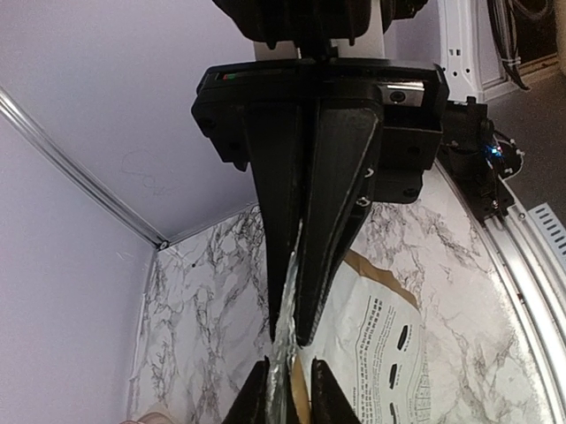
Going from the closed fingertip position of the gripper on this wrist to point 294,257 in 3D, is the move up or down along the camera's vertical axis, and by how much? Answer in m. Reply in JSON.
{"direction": "up", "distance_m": 0.041}

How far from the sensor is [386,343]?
168 millimetres

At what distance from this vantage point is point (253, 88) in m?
0.102

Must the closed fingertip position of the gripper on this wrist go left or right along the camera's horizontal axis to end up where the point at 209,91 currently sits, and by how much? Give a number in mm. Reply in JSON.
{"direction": "left", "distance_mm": 32}

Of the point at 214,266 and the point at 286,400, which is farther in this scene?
the point at 214,266

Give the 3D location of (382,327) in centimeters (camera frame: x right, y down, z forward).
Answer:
(5.7, 6.6, 16.7)

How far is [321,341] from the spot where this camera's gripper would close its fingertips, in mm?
42

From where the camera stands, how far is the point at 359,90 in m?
0.093

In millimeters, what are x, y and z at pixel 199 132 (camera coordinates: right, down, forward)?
(-188, -180, 595)

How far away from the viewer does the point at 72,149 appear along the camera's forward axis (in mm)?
581

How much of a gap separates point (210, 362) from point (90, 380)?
0.287m

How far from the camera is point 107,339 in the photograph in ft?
1.797

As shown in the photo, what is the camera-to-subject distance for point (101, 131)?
0.562 m

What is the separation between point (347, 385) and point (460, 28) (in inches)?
16.09

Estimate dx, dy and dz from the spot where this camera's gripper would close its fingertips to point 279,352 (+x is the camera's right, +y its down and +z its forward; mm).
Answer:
(-4, -13, -10)

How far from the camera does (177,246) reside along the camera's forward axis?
72.6 cm

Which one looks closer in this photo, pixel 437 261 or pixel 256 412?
pixel 256 412

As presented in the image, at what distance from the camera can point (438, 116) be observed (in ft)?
0.343

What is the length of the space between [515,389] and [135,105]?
0.777 m

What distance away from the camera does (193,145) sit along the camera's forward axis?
61.7 cm

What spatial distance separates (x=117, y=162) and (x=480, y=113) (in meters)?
0.729

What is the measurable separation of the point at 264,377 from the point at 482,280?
36.6cm

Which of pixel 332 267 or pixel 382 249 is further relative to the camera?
pixel 382 249

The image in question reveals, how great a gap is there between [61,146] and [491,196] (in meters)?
0.894

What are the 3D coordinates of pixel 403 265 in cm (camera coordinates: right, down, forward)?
(16.6, 6.8, 40.7)

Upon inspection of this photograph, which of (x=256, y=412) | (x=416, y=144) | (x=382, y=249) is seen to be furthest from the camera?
(x=382, y=249)

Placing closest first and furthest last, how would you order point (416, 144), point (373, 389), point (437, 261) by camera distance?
point (416, 144)
point (373, 389)
point (437, 261)
